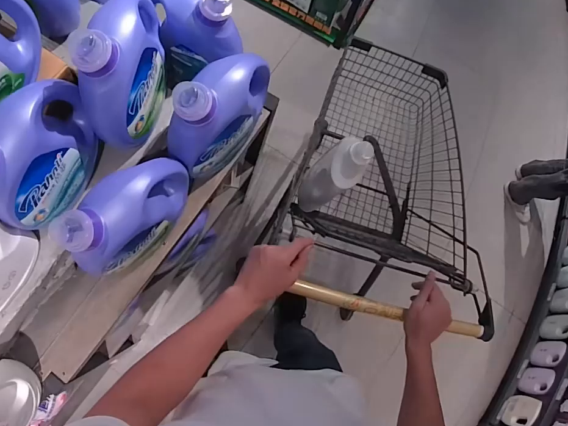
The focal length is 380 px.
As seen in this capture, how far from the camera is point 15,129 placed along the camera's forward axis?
0.38 meters

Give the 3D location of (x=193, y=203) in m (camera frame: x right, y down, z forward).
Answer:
(-0.174, -0.017, 0.716)

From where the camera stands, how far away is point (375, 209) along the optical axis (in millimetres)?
1305

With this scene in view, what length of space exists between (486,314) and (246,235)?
1095 mm

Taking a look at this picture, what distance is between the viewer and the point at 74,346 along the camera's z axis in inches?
24.44

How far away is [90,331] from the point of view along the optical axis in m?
0.64

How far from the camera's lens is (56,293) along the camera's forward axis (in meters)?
0.64

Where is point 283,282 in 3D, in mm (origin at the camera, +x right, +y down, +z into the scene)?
(1, 111, 593)

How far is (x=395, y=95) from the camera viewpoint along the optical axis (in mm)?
1315

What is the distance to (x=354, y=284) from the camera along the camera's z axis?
5.517 feet

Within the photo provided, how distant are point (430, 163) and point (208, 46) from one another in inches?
33.67

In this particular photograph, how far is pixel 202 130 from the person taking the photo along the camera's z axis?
55.3cm

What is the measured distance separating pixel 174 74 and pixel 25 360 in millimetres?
685

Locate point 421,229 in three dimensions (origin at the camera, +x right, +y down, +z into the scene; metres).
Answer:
(0.434, 0.062, 1.132)

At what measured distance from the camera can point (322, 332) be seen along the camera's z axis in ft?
5.37
